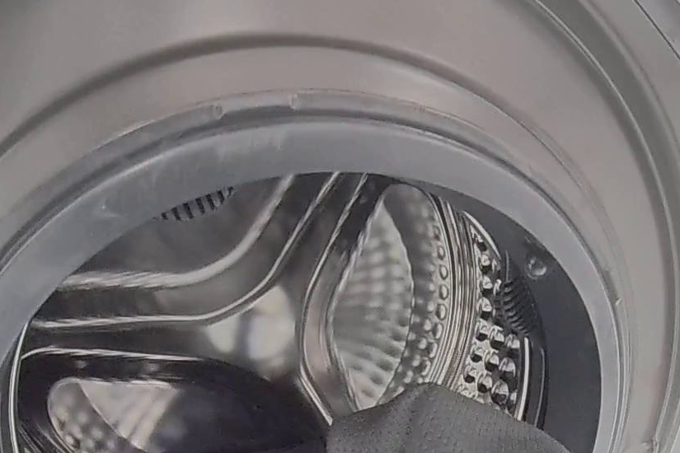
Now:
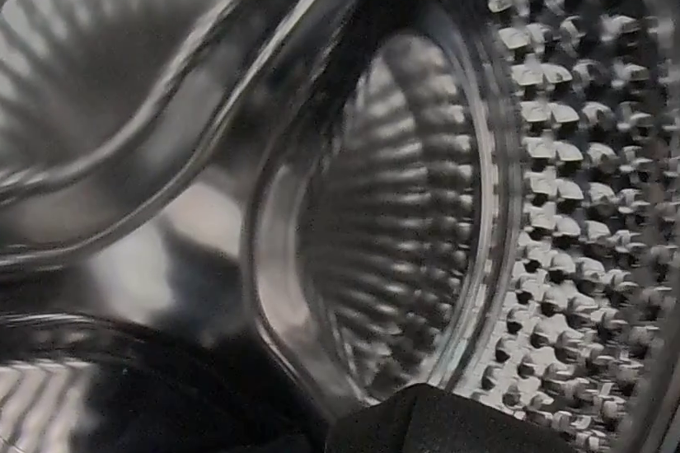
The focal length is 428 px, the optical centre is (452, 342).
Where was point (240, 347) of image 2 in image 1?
[287, 383]
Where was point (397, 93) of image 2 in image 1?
[390, 227]
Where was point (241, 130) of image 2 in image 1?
[294, 261]
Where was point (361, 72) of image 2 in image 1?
[367, 217]
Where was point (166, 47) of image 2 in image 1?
[252, 207]
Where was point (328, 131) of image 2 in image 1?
[345, 256]
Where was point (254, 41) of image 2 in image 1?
[303, 205]
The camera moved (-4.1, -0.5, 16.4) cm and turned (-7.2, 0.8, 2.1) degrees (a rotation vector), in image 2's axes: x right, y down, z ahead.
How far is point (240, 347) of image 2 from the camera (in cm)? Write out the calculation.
Match in image 1: (287, 383)
Lens distortion: too large to triangulate
Depth: about 25.8 cm
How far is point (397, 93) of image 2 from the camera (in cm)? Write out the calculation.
Match in image 1: (390, 227)
Lens distortion: too large to triangulate
Depth: about 27.1 cm
